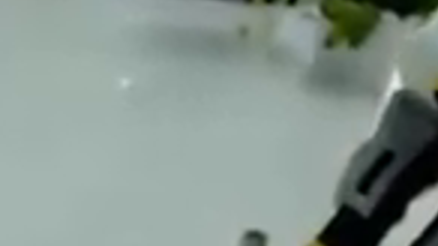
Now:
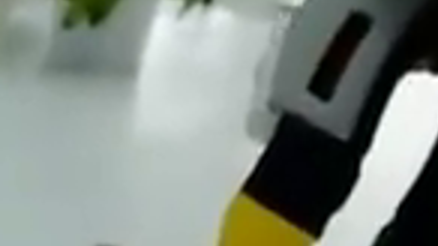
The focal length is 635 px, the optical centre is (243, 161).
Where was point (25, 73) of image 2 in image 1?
[289, 81]
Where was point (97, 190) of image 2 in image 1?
hidden
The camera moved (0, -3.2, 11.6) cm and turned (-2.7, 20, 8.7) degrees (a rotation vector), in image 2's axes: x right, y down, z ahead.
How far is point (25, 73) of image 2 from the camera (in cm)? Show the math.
Same point in image 1: (289, 81)
Lens distortion: too large to triangulate
Estimated depth ≈ 73.6 cm
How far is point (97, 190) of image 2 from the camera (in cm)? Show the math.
Same point in image 1: hidden, so can't triangulate
Estimated depth ≈ 45.2 cm
